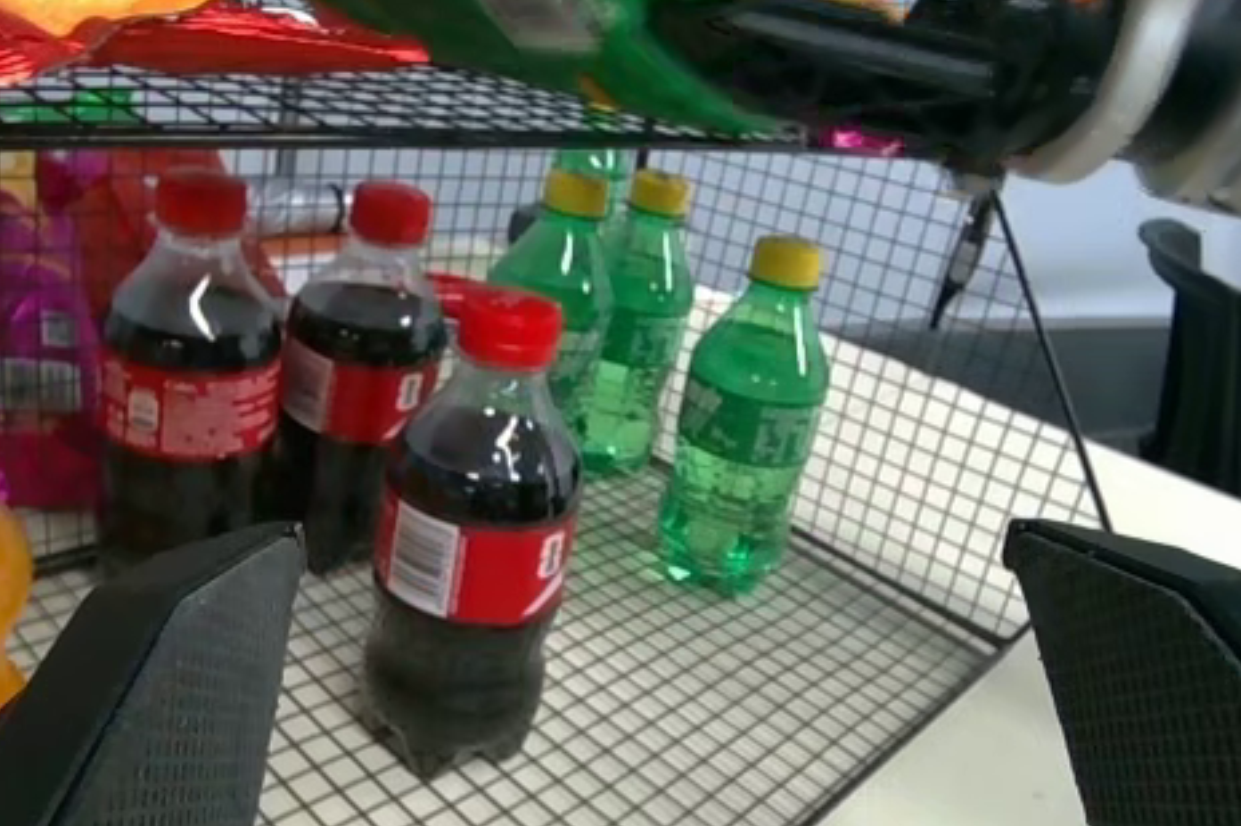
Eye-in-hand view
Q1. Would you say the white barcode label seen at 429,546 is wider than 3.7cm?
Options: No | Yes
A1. No

